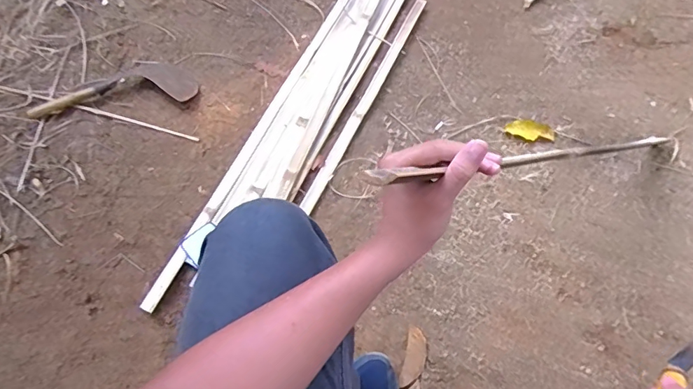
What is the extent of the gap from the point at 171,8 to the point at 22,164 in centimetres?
53.8

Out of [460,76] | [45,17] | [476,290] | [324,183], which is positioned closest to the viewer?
[476,290]

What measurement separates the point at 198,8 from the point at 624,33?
1.075 meters

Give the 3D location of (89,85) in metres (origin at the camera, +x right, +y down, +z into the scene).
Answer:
(-0.605, -0.257, 1.138)

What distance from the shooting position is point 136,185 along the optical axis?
3.419ft

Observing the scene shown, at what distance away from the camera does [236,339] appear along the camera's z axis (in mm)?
421

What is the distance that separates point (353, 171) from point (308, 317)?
621mm

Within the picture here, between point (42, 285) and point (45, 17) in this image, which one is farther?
point (45, 17)

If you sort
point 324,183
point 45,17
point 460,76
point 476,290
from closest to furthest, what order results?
point 476,290, point 324,183, point 460,76, point 45,17

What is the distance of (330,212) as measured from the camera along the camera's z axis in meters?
0.987

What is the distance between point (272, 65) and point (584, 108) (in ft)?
2.364

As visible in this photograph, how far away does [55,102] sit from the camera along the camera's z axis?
1142 mm

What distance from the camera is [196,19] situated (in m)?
1.256

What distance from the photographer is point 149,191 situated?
3.403ft

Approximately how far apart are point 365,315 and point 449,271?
0.589ft

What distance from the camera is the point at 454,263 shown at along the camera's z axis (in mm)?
912

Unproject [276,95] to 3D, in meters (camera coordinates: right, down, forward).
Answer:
(-0.163, -0.230, 1.118)

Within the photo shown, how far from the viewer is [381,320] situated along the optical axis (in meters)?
0.878

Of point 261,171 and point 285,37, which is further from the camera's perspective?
point 285,37

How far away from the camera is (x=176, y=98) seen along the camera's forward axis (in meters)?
1.123

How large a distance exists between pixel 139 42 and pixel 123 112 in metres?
0.203

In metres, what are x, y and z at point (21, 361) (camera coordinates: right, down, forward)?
(-0.587, 0.302, 0.871)

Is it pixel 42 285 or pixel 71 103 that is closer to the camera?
pixel 42 285
